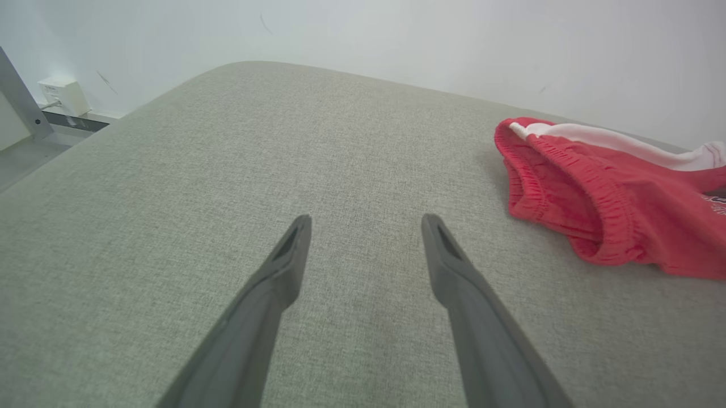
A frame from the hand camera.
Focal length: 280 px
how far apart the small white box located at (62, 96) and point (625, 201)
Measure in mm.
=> 1110 millimeters.
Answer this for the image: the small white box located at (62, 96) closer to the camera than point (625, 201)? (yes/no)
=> No.
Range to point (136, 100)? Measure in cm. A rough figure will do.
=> 69 centimeters.
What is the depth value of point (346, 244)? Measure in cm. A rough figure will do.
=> 19 centimeters.
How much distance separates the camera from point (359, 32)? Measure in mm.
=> 538 millimeters.
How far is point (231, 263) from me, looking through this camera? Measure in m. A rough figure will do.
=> 0.17 meters.
